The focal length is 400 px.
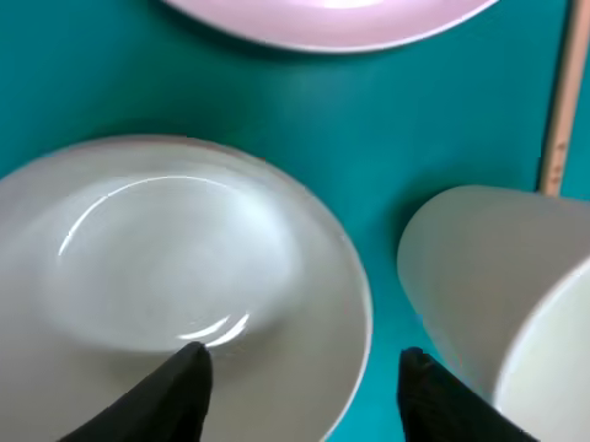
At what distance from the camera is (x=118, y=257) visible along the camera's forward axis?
0.462 ft

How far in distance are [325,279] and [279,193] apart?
0.033 meters

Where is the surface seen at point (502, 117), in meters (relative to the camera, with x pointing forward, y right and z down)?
(0.158, 0.084, -0.042)

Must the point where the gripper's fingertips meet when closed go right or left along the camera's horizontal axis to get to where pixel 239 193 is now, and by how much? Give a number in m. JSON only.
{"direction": "left", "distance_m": 0.021}

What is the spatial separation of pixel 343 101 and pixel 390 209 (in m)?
0.048

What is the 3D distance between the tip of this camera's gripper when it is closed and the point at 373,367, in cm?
10.5

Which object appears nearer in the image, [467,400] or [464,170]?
[467,400]

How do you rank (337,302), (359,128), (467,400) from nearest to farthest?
1. (467,400)
2. (337,302)
3. (359,128)

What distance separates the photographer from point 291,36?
0.126 metres

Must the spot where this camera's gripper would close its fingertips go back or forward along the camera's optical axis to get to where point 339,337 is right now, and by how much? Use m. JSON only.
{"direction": "forward", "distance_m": 0.037}

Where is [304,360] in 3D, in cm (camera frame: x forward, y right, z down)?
(14.0, 0.3, 4.9)

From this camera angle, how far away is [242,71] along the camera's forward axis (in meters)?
0.142

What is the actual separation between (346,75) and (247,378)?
0.117 meters

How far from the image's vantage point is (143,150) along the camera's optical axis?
12.3 cm

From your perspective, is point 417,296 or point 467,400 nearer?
point 467,400

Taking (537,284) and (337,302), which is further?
(337,302)

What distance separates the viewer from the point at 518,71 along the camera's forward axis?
6.04 inches

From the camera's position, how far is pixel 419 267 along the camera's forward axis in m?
0.141

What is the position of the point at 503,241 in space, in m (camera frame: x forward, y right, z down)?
(0.106, 0.056, 0.005)

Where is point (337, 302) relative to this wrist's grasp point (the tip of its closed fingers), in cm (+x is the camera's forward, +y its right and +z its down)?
(3.8, 1.2, -0.7)

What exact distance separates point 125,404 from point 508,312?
8.0 centimetres

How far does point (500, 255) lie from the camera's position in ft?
0.336

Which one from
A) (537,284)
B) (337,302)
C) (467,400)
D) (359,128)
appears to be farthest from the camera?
(359,128)

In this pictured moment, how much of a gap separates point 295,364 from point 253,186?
0.211 feet

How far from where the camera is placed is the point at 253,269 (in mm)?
148

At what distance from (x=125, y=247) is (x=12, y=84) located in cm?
6.6

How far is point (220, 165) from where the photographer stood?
0.427ft
